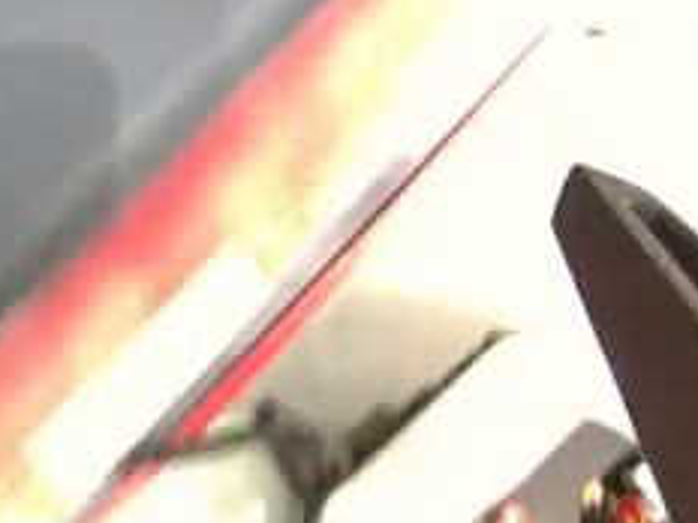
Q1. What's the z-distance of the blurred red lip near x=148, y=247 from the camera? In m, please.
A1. 0.196 metres.

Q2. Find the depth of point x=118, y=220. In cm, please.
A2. 19.5 centimetres.

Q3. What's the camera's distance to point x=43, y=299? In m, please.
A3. 0.188 metres.

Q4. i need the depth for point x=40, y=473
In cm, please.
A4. 20.3 centimetres.

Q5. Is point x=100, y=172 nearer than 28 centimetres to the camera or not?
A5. Yes.

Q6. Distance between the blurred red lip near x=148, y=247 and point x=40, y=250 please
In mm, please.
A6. 22 millimetres.

